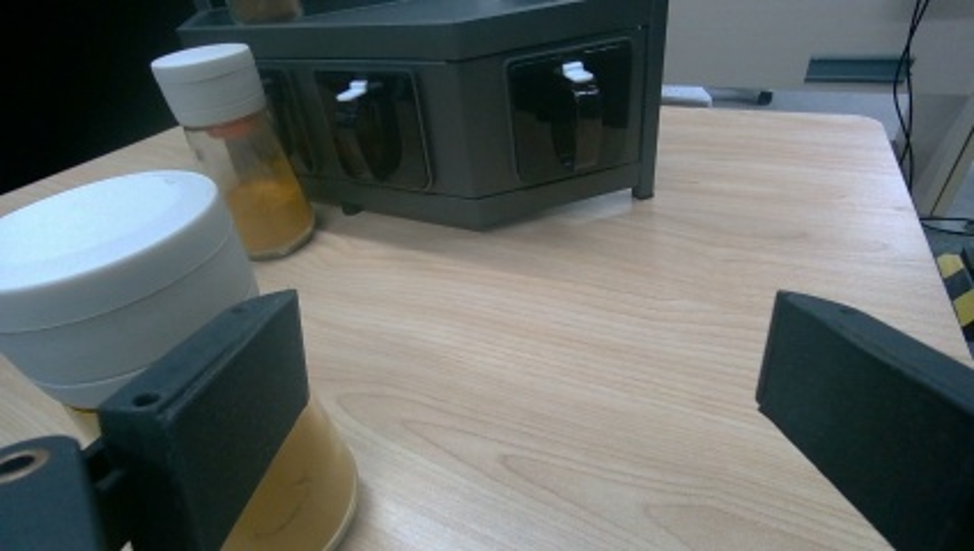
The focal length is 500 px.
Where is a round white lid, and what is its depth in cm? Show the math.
Location: (207, 76)
Edge pixels: (165, 97), (256, 70)
Size in the image = √((256 - 165)² + (97 - 70)²) = 95 px
Physical size ≈ 5.8 cm
Depth = focal length × physical size / size in the image = 500 × 5.8 / 95 = 30.5 cm
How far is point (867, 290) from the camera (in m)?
0.294
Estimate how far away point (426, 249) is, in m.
0.384
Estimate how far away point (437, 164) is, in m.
0.363
